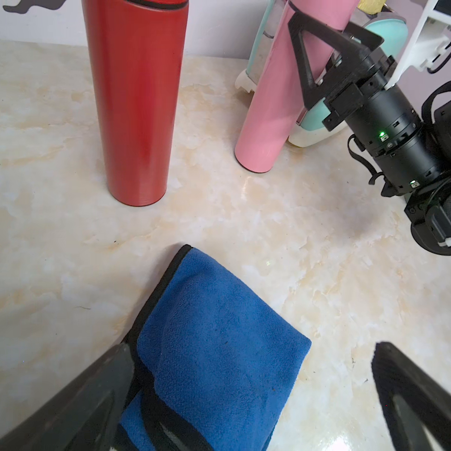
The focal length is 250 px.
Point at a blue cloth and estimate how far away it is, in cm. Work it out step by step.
Pixel: (220, 351)
Edges: (171, 409), (263, 301)
Size in the image = sqrt((263 - 171)^2 + (409 - 301)^2) = 142 px
Physical size ≈ 11.4 cm
Distance = focal length * physical size / size in the image = 250 * 11.4 / 142 = 20.1 cm
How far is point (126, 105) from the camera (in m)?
0.194
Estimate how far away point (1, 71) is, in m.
0.320
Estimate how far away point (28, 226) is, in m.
0.238
